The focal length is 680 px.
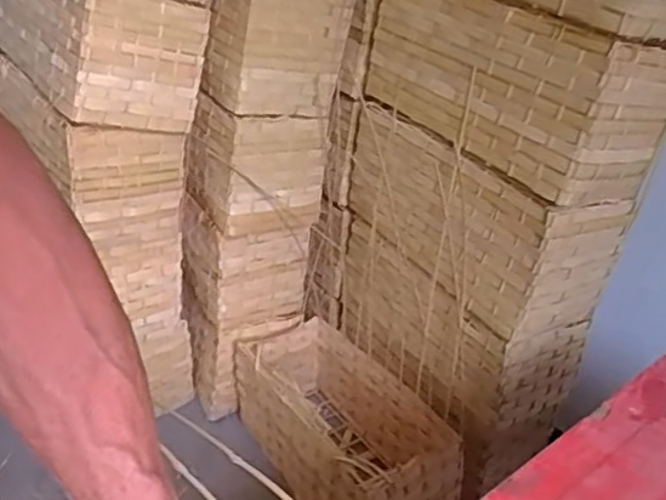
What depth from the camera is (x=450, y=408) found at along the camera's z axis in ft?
3.601

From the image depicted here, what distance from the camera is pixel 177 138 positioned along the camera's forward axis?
1046 millimetres

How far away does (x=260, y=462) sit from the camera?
1.237 meters

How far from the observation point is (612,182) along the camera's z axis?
86.4 cm

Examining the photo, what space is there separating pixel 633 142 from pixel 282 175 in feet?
1.769

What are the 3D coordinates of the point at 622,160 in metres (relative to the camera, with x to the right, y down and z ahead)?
(0.362, -0.111, 0.844)

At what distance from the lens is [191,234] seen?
1.238 m

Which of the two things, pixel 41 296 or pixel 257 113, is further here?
pixel 257 113

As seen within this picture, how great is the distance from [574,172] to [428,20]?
1.066 ft

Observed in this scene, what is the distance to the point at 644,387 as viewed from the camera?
27.02 inches

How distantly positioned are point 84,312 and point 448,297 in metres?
0.779

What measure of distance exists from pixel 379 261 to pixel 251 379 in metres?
0.304

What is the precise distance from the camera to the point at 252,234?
1159 millimetres

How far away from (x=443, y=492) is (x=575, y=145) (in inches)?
21.57

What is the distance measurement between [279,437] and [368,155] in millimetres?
497

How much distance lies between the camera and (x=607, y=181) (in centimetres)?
85.3

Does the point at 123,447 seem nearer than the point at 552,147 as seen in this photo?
Yes

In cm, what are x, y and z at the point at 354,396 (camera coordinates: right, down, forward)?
(4.1, 27.5, 128.0)

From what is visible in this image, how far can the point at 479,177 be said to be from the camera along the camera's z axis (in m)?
0.942

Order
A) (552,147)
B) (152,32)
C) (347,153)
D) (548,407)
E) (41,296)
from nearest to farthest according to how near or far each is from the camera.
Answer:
(41,296) → (552,147) → (152,32) → (548,407) → (347,153)

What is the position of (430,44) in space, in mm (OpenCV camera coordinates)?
(140, -296, 974)

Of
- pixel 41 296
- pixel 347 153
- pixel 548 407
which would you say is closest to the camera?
pixel 41 296

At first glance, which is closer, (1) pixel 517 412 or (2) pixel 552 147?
(2) pixel 552 147
